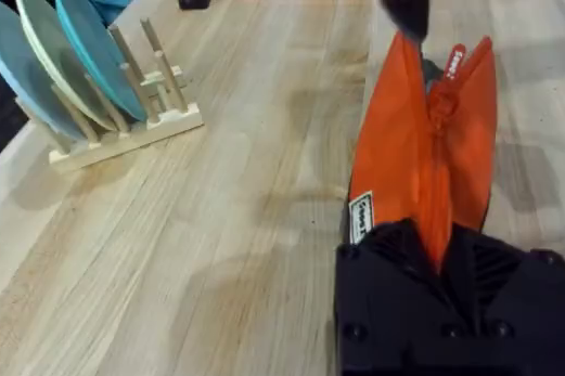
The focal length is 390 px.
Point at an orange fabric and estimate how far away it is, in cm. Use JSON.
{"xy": [411, 156], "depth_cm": 20.0}
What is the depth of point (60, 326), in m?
0.251
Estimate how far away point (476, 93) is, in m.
0.224
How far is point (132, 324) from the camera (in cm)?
25.0
